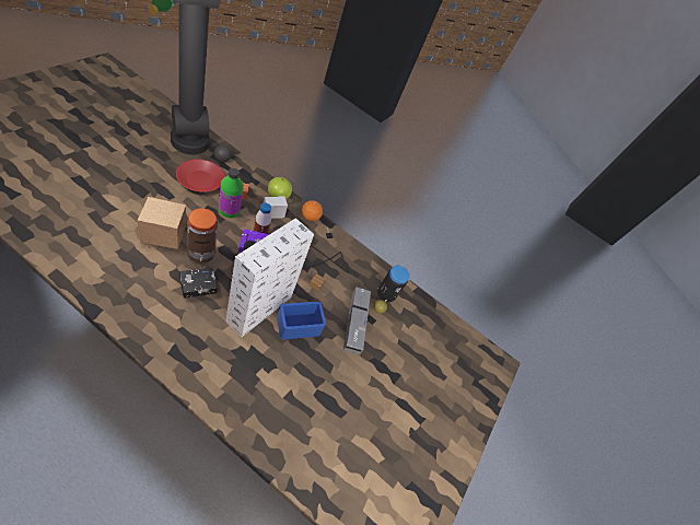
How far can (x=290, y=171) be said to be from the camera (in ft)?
8.926

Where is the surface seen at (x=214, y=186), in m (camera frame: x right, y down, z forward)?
(-0.428, -0.241, 1.350)

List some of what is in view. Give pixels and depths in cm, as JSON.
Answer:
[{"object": "bottle", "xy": [263, 219], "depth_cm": 120.4}, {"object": "jar", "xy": [201, 235], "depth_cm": 108.5}, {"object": "box", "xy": [198, 282], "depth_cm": 111.4}]

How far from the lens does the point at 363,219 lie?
2660 mm

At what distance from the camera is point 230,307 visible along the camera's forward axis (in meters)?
1.039

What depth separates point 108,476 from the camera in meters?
1.508

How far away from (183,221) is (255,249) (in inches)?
15.18

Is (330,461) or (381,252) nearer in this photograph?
(330,461)

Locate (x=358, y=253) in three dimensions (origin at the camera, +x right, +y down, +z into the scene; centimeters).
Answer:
(2.7, -3.0, 137.9)

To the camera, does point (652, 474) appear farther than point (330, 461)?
Yes

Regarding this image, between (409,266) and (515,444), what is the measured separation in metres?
1.080

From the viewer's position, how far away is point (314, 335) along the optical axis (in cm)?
114.7

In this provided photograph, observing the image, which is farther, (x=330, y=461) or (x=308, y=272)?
(x=308, y=272)

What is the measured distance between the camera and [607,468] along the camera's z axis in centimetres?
212.5

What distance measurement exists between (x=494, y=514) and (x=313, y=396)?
1292mm

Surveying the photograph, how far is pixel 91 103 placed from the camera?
1420 mm

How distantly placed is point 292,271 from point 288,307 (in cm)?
12.5

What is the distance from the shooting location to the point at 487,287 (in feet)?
8.629
